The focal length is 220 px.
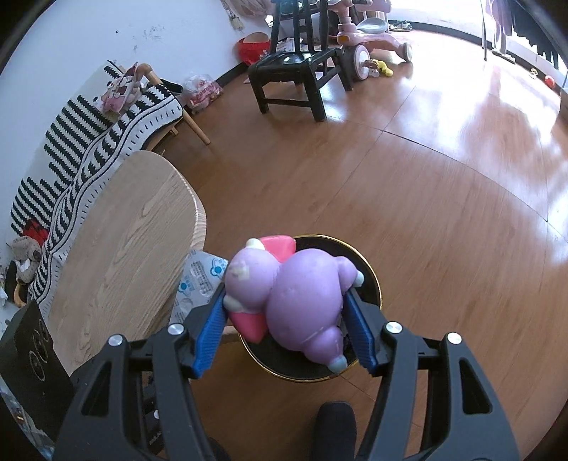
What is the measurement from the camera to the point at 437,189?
0.568 meters

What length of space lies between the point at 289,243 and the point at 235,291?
4.3 centimetres

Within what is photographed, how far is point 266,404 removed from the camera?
0.467 metres

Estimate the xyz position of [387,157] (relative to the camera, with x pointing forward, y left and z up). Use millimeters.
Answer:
(688, -366, 266)

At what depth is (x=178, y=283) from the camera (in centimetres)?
19.3

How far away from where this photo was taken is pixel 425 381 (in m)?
0.356

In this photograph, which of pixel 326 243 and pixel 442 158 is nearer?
pixel 326 243

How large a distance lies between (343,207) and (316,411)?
0.607 metres

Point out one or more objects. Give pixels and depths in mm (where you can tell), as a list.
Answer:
- blister packs (199, 280): 156 mm
- black-and-white striped throw (89, 149)

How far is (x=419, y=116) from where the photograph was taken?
0.722 m

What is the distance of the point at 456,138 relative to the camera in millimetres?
612

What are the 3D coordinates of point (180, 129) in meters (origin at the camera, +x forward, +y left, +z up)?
(1.495, 0.864, 0.847)

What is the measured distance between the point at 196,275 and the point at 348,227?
0.541 m

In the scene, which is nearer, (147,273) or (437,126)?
(147,273)

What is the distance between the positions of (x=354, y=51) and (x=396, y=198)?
851 millimetres

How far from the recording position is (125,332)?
190 mm

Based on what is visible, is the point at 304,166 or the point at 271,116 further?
the point at 271,116

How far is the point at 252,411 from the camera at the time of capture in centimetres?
46.4
